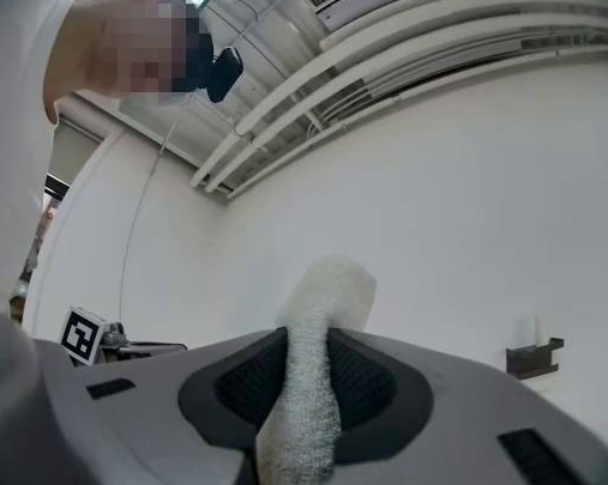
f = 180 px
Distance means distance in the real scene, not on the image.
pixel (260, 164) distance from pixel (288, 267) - 1.8 meters.
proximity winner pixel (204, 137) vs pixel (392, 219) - Pixel (392, 219).
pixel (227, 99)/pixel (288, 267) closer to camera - Pixel (288, 267).
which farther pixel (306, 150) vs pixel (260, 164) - Pixel (260, 164).
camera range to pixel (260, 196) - 1.9 meters.
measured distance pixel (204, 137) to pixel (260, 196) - 1.2 meters.
